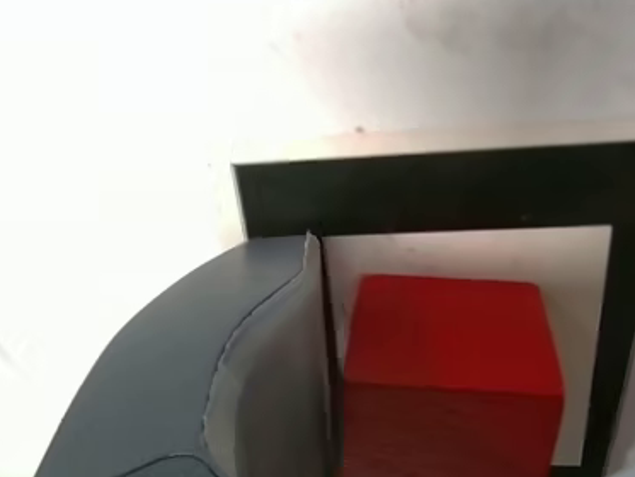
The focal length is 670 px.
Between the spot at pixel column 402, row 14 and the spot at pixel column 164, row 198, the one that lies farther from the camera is the spot at pixel column 164, row 198.
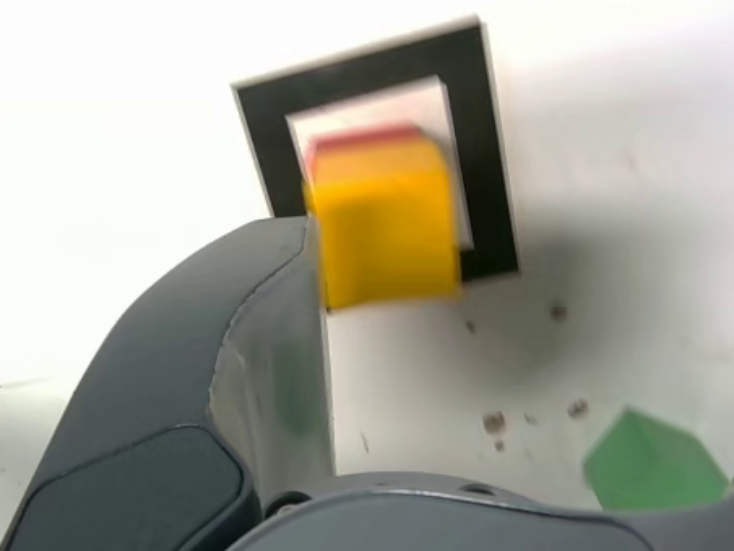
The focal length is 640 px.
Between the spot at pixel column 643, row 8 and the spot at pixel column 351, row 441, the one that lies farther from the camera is the spot at pixel column 351, row 441.
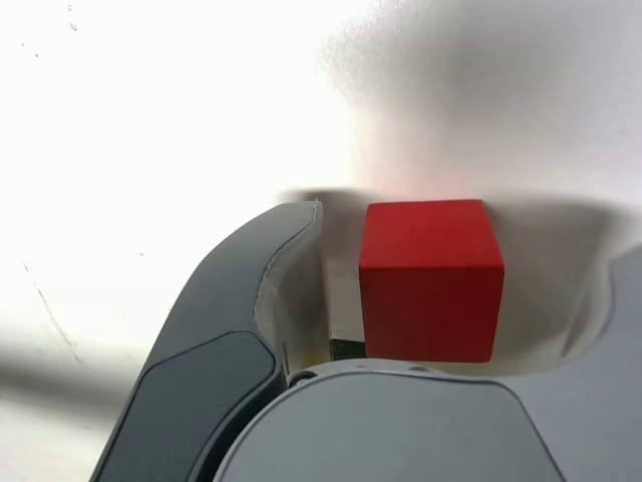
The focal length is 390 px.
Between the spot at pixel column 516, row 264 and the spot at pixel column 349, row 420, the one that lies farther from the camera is the spot at pixel column 516, row 264.
